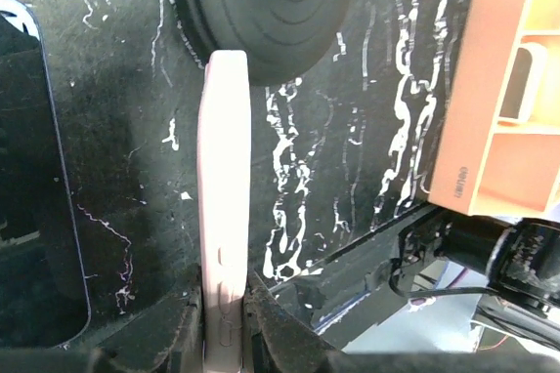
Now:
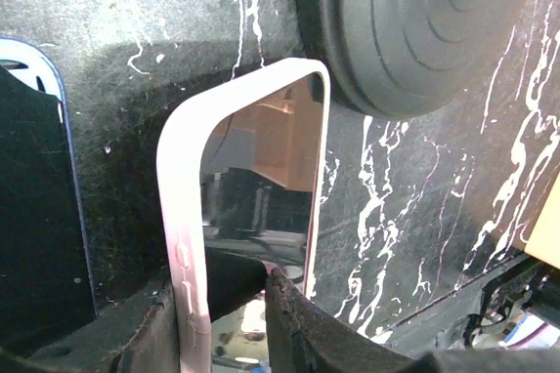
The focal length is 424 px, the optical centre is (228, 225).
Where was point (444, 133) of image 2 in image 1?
[332, 88]
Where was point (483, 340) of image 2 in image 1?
[404, 280]
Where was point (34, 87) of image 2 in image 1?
[21, 30]
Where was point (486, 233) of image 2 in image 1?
[389, 181]
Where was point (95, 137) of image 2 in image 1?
[62, 73]
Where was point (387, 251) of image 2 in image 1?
[303, 188]
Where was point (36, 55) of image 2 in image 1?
[21, 7]
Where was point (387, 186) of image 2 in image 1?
[293, 130]
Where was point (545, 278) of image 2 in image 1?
[450, 225]
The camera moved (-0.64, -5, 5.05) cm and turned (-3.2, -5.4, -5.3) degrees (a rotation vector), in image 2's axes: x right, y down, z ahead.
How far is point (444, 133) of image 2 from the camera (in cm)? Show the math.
Same point in image 1: (332, 88)
Lens distortion: small
With the camera's turn undone = (332, 88) rotated by (3.2, 5.4, 5.3) degrees = (392, 69)
Parallax in y = 69 - 133 = -64 px
Pixels from centre = 69 - 225 = -156 px
Depth = (focal length * move down - pixels from centre * move ahead) / parallax = (424 * (-5) - (-156) * 5.05) / (-64) = (-2120 - (-787.8)) / (-64) = -1332.2 / (-64) = 20.8 cm
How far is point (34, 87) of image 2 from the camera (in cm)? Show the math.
Same point in image 1: (21, 30)
Lens distortion: small
With the camera's turn undone = (21, 30) rotated by (3.2, 5.4, 5.3) degrees = (83, -8)
Parallax in y = -8 - 87 = -95 px
Pixels from centre = -8 - 225 = -233 px
Depth = (focal length * move down - pixels from centre * move ahead) / parallax = (424 * (-5) - (-233) * 5.05) / (-95) = (-2120 - (-1176.65)) / (-95) = -943.35 / (-95) = 9.9 cm
